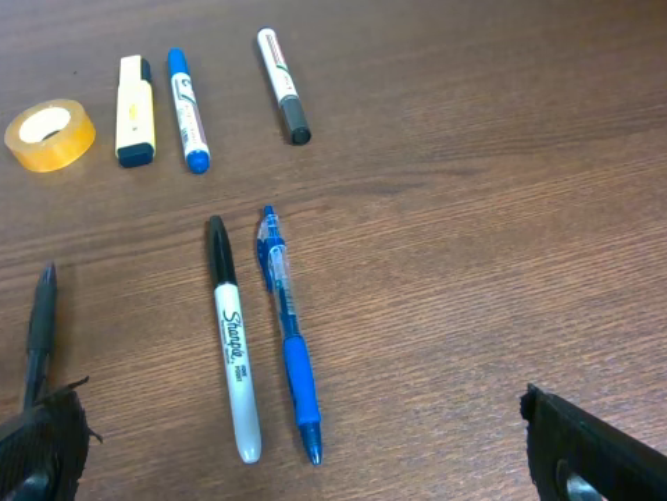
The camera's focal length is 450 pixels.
1. How much farther into the scene does the surface at column 57, row 320 lie than the surface at column 24, row 416?
Roughly 15.9 cm
2. Depth of the surface at column 573, row 127 from the viewer?
Roughly 31.3 cm
3. Depth of the surface at column 36, row 177 from the viewer?
Roughly 29.7 cm
4. How far does the surface at column 36, row 177 sit from the surface at column 573, row 127?
Roughly 36.8 cm
5. If I drew a straight line from the surface at column 24, row 416 to the surface at column 260, row 155, how long would it be?
Roughly 24.8 cm
6. Figure out whether the surface at column 168, row 405 or the surface at column 581, row 49 is nearer the camera.
The surface at column 168, row 405
